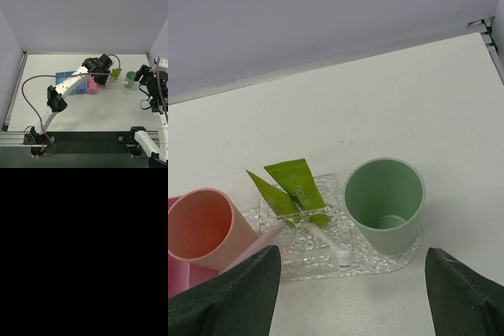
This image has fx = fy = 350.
What forward advance puts the fingertips level with the salmon-pink cup at (x=205, y=228)?
Answer:
approximately 19.0 cm
depth from camera for the white toothbrush at (x=325, y=241)
Answer:
approximately 48.8 cm
State the distance between the gripper fingertips and the tray at (x=299, y=263).
Answer:
approximately 35.2 cm
